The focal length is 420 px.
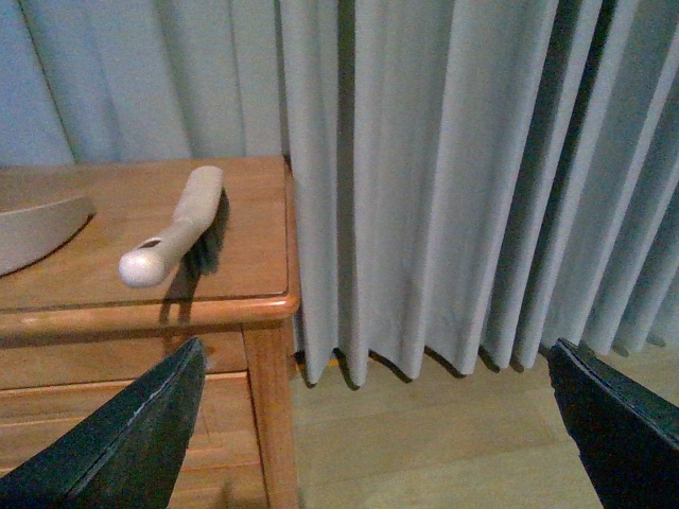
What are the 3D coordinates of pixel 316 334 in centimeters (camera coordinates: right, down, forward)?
(-4.8, 15.7, 88.6)

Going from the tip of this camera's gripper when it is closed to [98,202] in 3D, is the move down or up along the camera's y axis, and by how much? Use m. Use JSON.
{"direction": "up", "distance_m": 0.099}

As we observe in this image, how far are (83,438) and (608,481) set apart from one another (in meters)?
0.096

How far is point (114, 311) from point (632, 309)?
114.2 cm

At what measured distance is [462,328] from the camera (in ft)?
3.078

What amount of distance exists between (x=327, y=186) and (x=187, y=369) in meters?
0.666

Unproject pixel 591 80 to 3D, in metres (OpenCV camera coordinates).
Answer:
(0.404, -0.288, 0.671)

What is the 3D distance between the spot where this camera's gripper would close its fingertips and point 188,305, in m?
0.301

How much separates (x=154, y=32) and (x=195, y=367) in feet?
2.120

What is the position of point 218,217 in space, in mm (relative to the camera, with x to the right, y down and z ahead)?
(-147, -50, 510)

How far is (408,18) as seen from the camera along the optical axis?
62.3 cm

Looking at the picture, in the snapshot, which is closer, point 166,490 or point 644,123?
point 166,490

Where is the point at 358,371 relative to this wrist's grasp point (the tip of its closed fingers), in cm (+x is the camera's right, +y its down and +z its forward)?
(3.3, 22.4, 82.7)

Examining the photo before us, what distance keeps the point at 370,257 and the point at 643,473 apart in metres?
0.724

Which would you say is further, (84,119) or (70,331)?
(84,119)

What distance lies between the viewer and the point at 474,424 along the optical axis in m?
0.912

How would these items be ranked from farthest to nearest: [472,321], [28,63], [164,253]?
[472,321]
[28,63]
[164,253]

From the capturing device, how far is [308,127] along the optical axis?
65.7 centimetres

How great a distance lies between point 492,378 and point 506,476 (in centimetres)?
25.5

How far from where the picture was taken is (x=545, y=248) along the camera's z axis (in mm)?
845

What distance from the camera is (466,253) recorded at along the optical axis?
851 millimetres

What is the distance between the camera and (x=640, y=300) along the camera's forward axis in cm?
100.7

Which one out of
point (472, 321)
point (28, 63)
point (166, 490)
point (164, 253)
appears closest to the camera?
point (166, 490)

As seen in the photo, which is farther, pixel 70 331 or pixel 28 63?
pixel 28 63

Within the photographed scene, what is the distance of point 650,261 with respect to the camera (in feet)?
3.140

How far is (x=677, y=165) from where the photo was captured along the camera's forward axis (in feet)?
2.524

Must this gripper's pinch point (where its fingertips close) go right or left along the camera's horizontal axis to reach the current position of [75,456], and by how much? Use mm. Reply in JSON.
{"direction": "left", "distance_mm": 49}
